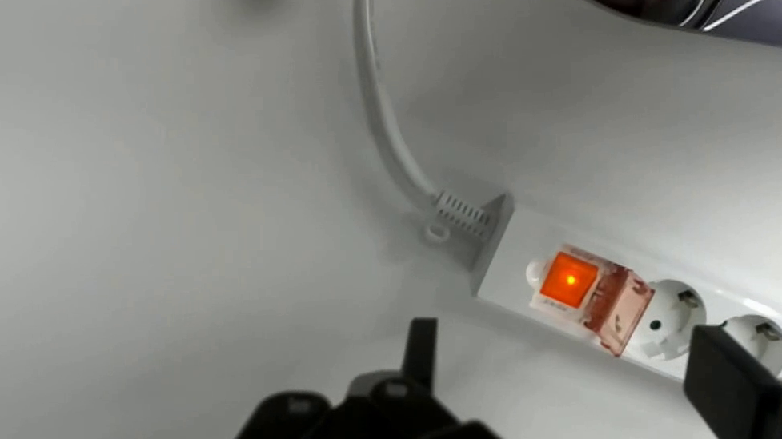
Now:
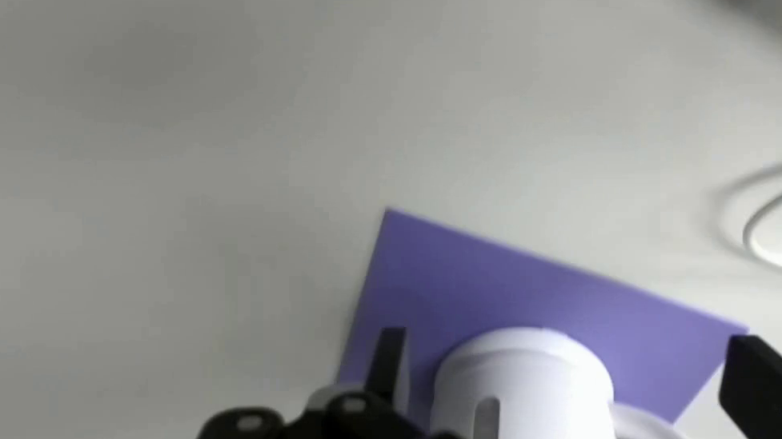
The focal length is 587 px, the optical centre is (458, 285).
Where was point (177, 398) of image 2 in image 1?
out of view
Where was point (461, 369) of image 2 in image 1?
out of view
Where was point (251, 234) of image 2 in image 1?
out of view
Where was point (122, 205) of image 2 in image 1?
out of view
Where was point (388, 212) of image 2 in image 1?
out of view
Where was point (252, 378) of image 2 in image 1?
out of view
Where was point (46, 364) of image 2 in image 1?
out of view
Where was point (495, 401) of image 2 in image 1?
out of view
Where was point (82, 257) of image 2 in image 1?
out of view
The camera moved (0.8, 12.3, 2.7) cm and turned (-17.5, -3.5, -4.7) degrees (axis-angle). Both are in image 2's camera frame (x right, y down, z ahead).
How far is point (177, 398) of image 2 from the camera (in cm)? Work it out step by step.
Match in image 1: out of view, so can't triangulate
Depth ≈ 51.1 cm
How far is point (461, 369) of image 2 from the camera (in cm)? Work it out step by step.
Match in image 1: out of view, so can't triangulate
Depth ≈ 41.6 cm
